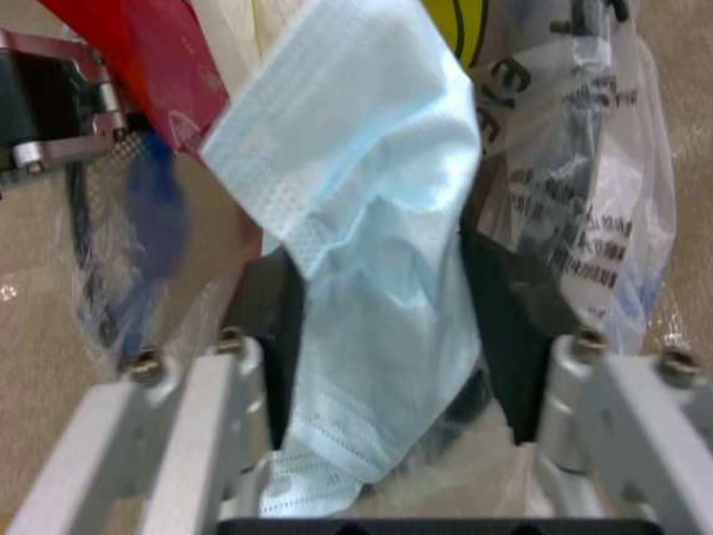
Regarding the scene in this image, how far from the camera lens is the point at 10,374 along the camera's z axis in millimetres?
671

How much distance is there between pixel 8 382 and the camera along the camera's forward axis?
2.190 ft

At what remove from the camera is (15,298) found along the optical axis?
71.3 centimetres

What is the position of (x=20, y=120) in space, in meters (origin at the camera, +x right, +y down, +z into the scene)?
(-0.109, -0.036, 0.127)

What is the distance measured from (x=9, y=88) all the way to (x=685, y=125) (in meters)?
0.815

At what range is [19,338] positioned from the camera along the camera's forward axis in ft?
2.259

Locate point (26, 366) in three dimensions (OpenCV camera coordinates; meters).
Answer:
(-0.562, 0.126, 0.671)

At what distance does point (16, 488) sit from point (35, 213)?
1.265ft

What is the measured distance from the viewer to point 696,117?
62.3 cm

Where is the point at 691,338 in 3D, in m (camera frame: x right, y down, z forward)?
(0.452, 0.072, 0.531)

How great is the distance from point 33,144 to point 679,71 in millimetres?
856

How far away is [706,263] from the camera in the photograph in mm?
557

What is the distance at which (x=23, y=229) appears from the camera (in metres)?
0.762

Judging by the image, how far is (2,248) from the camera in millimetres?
751

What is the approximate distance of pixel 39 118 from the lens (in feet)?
0.429

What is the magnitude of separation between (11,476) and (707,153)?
1146 mm
